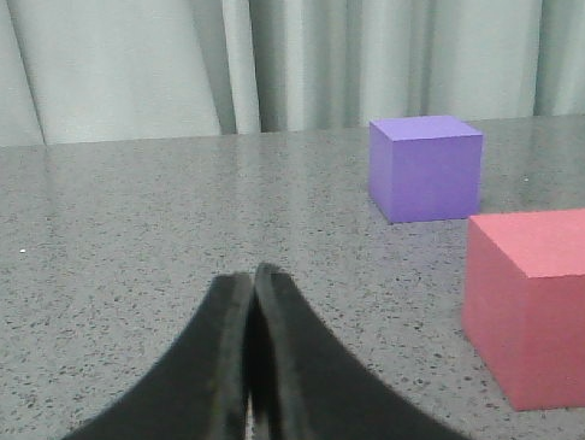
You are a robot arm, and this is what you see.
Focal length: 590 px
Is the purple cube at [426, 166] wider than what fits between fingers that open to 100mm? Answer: No.
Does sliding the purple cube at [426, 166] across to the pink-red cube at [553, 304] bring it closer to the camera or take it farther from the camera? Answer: Closer.
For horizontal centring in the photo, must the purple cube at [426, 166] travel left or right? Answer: Left.
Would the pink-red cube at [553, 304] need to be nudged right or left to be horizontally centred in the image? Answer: Left.
